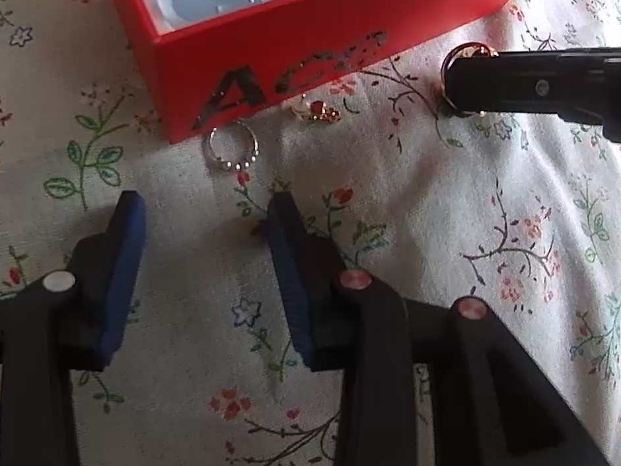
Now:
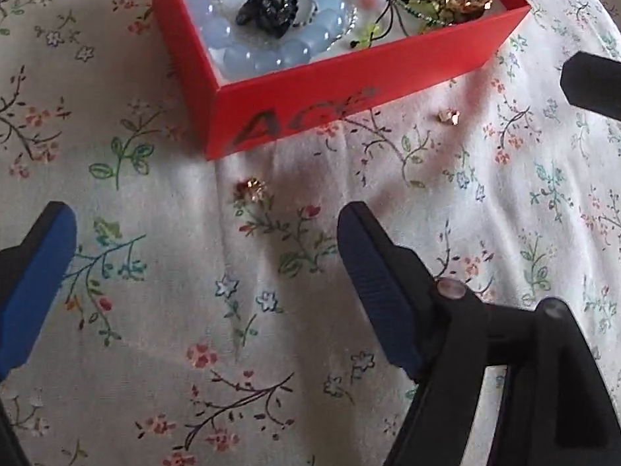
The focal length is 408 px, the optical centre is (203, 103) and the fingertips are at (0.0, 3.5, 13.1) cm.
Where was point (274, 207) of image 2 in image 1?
[293, 198]
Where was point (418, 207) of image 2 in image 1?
[463, 169]
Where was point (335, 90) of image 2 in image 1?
[340, 31]
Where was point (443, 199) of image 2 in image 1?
[486, 156]
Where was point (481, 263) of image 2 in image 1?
[542, 222]
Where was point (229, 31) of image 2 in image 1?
out of view
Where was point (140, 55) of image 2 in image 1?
[89, 28]
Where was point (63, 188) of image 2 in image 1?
[15, 217]
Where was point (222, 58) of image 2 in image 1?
[171, 1]
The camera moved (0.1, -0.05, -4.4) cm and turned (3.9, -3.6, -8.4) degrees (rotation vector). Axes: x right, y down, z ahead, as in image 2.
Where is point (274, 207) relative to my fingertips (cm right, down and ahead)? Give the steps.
Match in image 1: (293, 198)
Lens distortion: small
With the camera's turn undone = (293, 198) rotated by (-3.9, 3.6, 8.4) degrees = (305, 244)
Parallax in y = 244 − 207 = 37 px
Pixels from centre = 244 − 103 = 141 px
Depth = (focal length × move down − pixels from centre × move ahead) ÷ parallax = (408 × (-0.05) − 141 × (-4.4)) ÷ 37 = (-20.4 − (-620.4)) ÷ 37 = 600 ÷ 37 = 16.2 cm
Right of the camera ≈ 2.9 cm
Down from the camera ≈ 4.3 cm
From the fingertips = (right, down, depth) − fingertips = (2.9, 4.3, 16.2) − (0.0, 3.5, 13.1) = (2.9, 0.8, 3.1) cm
Is that point where the fingertips would close? no
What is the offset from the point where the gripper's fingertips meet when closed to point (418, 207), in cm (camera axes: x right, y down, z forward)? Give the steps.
Match in image 1: (463, 169)
Lens distortion: too large to triangulate
Depth ≈ 16.1 cm
Right of the camera ≈ 9.7 cm
Down from the camera ≈ 4.7 cm
From the fingertips = (right, down, depth) − fingertips = (9.7, 4.7, 16.1) − (0.0, 3.5, 13.1) = (9.7, 1.2, 3.0) cm
Is that point where the fingertips would close? no
